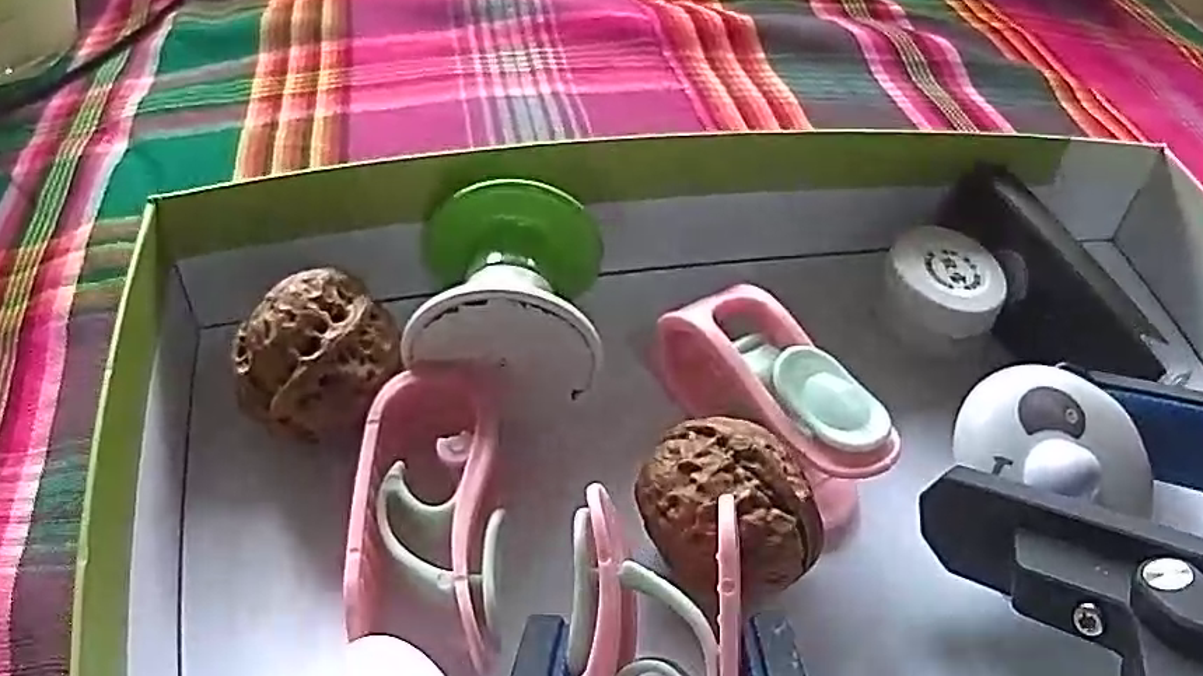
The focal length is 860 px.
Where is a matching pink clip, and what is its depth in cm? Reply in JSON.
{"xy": [728, 353], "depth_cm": 14.6}
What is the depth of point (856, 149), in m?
0.17
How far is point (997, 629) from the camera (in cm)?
14.3
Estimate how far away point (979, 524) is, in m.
0.13
